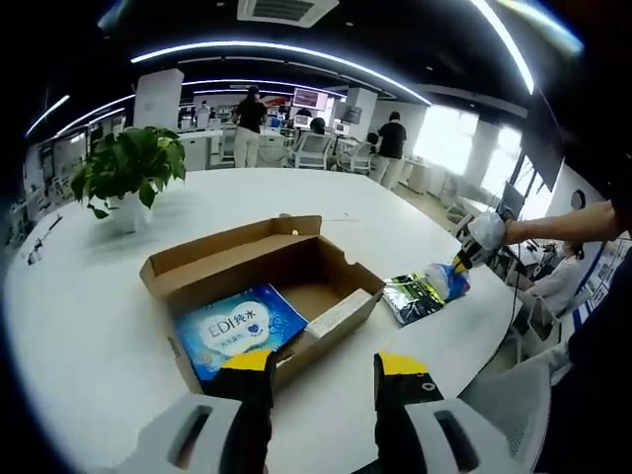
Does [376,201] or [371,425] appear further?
[376,201]

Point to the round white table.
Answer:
[79, 326]

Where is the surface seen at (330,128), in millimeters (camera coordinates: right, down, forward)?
(78, -2195, 3064)

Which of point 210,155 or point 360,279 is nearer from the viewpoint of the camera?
point 360,279

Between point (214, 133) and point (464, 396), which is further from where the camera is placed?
point (214, 133)

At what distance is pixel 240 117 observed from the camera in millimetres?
2003

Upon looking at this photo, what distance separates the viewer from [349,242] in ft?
1.823

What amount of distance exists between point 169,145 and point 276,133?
2.859 metres

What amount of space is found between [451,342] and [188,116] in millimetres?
6517

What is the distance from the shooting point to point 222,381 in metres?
0.061

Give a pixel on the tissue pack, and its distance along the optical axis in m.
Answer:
(446, 279), 0.431 m

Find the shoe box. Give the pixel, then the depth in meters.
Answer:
(301, 288), 0.381 meters

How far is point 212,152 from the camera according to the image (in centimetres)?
267.2

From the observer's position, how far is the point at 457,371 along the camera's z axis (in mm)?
283

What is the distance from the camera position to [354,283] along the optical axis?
0.347 metres

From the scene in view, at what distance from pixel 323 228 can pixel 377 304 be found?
0.281 m

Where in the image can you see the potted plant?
[128,173]

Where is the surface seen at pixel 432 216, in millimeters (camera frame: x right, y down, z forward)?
(1727, -662, 3025)

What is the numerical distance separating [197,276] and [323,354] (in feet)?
0.690

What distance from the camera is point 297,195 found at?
2.483 ft

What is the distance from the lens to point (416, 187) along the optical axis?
4.104 metres
